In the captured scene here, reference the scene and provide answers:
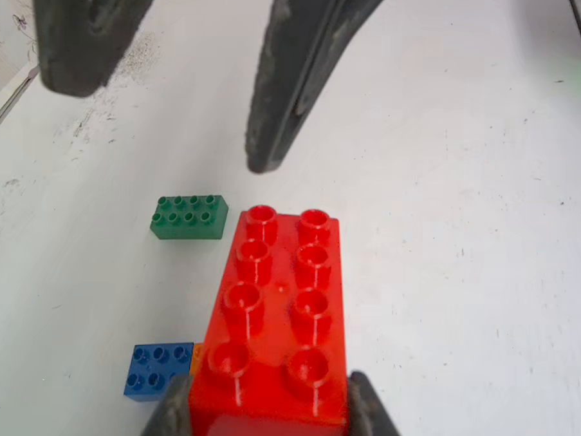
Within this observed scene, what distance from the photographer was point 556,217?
0.33 metres

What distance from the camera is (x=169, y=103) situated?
50.5 cm

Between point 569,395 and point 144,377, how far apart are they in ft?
0.88

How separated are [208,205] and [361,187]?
0.14 metres

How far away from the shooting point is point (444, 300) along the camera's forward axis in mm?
316

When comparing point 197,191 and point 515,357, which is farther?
point 197,191

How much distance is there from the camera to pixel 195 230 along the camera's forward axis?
38.2cm

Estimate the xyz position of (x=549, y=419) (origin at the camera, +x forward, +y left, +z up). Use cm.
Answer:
(27.1, -14.5, -10.4)

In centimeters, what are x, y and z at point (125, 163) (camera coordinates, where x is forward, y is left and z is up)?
(47.0, 18.5, 5.8)

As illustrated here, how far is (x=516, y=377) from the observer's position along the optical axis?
28.4cm

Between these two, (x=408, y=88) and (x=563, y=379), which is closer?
(x=563, y=379)

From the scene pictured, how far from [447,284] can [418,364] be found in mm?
55

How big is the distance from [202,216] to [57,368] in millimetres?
161

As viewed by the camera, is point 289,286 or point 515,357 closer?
point 289,286

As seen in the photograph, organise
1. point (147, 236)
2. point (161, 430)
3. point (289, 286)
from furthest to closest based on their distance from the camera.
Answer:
1. point (147, 236)
2. point (289, 286)
3. point (161, 430)

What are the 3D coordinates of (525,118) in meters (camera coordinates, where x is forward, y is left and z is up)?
(0.372, -0.200, 0.081)

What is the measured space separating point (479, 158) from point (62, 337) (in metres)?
0.38

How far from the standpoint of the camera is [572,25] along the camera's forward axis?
41.0cm

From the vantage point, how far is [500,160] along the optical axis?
0.36 m

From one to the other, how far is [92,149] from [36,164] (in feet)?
0.25

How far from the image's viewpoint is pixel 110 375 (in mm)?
350

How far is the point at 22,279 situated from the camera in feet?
1.38

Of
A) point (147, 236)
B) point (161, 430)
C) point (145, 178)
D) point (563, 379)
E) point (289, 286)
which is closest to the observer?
point (161, 430)
